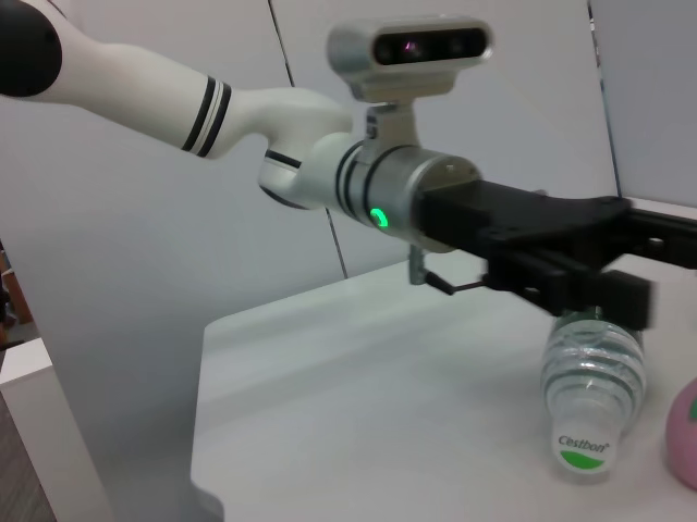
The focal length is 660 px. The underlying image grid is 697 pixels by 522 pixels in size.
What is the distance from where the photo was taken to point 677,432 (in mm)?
339

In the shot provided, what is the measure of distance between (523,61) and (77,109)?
561mm

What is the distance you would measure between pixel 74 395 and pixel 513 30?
0.742 metres

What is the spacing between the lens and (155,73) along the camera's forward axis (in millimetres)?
514

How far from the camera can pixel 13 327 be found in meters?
3.884

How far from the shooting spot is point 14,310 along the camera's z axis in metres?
3.890

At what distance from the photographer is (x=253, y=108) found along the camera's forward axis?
21.77 inches

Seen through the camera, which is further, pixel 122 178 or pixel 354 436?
pixel 122 178

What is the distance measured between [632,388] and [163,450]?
2.302ft

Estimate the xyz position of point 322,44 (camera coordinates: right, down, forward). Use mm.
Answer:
(-41, -272, 824)

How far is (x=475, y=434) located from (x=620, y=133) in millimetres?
610

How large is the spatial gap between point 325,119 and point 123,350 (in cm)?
47.1

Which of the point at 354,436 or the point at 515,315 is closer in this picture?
the point at 354,436

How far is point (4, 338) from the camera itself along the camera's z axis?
384.4 centimetres

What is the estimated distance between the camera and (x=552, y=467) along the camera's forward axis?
1.254 ft

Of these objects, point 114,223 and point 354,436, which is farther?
point 114,223

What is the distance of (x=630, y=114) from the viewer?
86.2 centimetres

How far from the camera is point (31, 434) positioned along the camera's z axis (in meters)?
1.627

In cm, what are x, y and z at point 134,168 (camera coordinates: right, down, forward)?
(-27.2, -11.6, 81.5)

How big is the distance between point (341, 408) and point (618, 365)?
221mm

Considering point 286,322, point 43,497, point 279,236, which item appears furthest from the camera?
point 43,497

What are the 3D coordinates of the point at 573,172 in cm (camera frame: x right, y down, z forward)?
(30.2, -12.6, 92.1)

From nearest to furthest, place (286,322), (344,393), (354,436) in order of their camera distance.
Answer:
(354,436) < (344,393) < (286,322)
